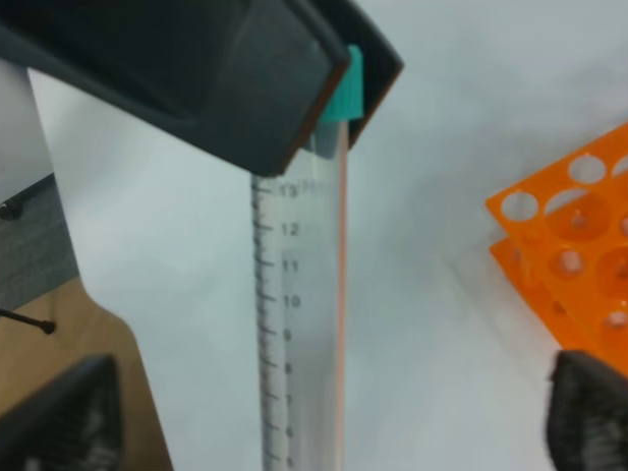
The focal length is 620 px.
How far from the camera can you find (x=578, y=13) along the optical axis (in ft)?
1.31

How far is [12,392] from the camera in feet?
4.02

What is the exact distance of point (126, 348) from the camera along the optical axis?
3.890ft

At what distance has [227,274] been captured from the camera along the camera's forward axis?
1.264 feet

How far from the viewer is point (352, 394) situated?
13.02 inches

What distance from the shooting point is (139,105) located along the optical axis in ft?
0.30

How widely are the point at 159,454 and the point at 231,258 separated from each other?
2.611 feet

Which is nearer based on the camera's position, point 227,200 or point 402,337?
point 402,337

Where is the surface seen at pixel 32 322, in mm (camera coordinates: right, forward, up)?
(-565, 1256, -175)

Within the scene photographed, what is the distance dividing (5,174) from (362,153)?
116.4cm

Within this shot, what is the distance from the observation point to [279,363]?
11.7cm

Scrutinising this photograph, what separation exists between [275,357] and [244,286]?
0.26 meters

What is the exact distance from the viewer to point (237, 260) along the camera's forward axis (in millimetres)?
388

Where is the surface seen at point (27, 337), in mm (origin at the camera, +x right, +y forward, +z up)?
(-579, 1271, -206)

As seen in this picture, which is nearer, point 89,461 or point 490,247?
point 89,461

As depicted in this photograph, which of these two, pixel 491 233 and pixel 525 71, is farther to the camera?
pixel 525 71

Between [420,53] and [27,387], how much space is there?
1.10 metres

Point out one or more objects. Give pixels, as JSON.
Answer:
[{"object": "cap", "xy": [342, 87]}, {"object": "clear graduated test tube", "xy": [300, 316]}]
